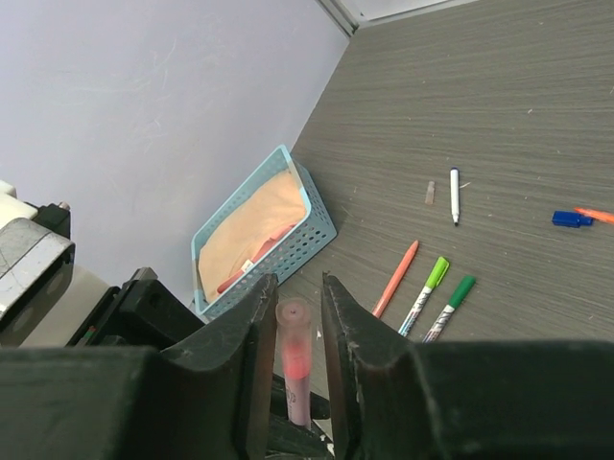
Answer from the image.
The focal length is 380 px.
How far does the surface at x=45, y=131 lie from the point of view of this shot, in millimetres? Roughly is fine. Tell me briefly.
Around 624 mm.
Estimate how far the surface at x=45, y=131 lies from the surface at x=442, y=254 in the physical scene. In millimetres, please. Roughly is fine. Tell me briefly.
Somewhere around 655 mm.
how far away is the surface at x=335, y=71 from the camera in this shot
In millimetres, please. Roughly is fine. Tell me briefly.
836 mm from the camera.
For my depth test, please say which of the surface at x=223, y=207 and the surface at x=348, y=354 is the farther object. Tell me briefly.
The surface at x=223, y=207 is more distant.
